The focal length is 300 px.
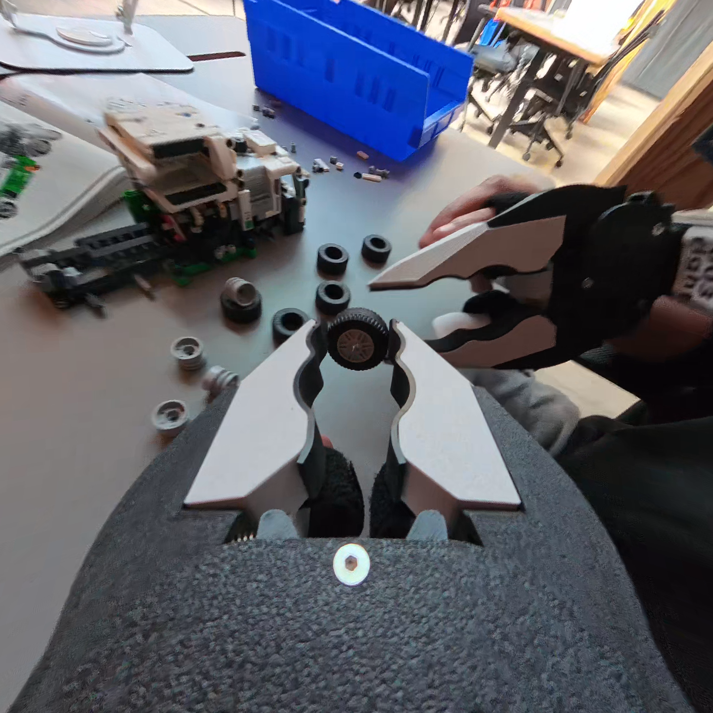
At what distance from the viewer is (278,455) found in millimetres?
72

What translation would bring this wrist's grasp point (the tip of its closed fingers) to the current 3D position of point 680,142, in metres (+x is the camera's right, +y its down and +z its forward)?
(0.574, -0.365, 0.377)

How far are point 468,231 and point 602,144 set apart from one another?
16.735 feet

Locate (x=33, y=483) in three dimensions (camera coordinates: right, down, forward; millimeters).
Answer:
(-165, 65, 152)

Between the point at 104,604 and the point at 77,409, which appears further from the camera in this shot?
the point at 77,409

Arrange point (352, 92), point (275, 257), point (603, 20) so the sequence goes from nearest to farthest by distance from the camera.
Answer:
point (275, 257)
point (352, 92)
point (603, 20)

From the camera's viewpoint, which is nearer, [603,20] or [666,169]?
[666,169]

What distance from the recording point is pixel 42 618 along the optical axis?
129 mm

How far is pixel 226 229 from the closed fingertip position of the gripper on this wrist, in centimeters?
15.9

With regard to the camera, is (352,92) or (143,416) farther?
(352,92)

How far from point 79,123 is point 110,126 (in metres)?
0.169

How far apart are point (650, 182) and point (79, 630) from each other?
2.947 ft

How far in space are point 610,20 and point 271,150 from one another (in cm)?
418.5

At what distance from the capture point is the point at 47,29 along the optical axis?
1.289 feet

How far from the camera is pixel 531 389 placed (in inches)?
15.95

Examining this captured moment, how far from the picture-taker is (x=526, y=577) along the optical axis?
0.159ft

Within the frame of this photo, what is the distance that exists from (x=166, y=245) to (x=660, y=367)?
0.475 m

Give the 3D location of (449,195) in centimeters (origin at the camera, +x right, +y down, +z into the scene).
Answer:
(13.1, -22.6, 42.1)

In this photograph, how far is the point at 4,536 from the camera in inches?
5.50

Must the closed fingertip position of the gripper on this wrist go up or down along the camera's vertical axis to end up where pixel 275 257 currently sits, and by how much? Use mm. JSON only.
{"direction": "up", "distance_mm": 77}

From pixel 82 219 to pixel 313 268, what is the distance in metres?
0.191

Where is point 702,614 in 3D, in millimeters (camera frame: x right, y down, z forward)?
(212, 158, 183)

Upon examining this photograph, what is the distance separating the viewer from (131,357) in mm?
197

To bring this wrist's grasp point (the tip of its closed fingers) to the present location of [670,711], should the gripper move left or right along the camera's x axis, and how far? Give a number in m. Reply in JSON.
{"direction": "right", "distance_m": 0.041}

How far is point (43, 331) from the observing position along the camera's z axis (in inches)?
7.60

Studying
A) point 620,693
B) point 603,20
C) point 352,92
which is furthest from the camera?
point 603,20

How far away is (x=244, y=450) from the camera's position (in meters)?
0.074
